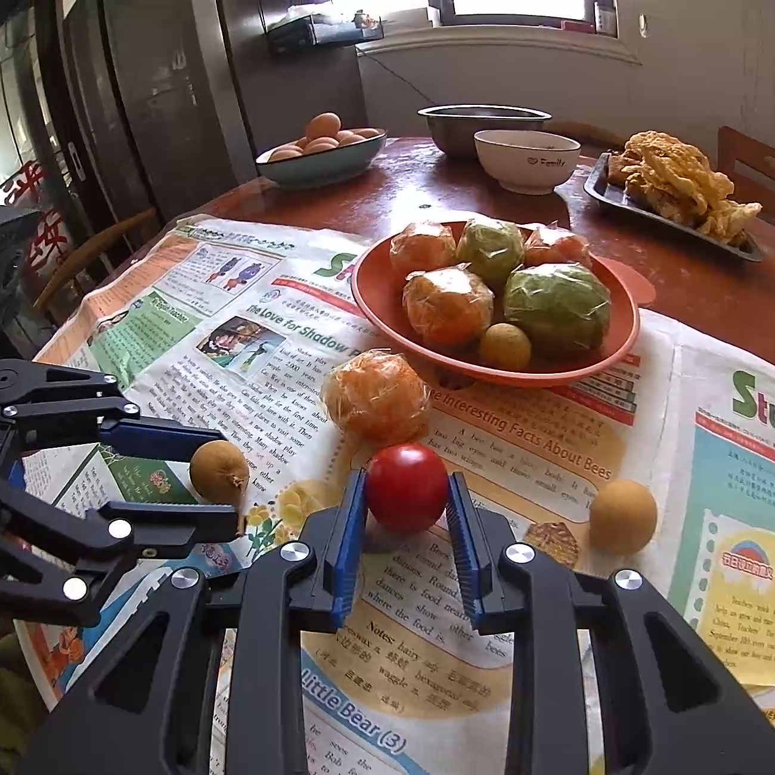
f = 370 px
Prompt: A puck slides from the white bowl at pixel <527, 157> horizontally toward the right border of the image. Will it go over the image's central vertical line?
1: no 2: yes
Response: 1

Prompt: Sharing only one half of the picture, left or right, which half would mostly show the white bowl at pixel <527, 157>?
1: left 2: right
Response: 2

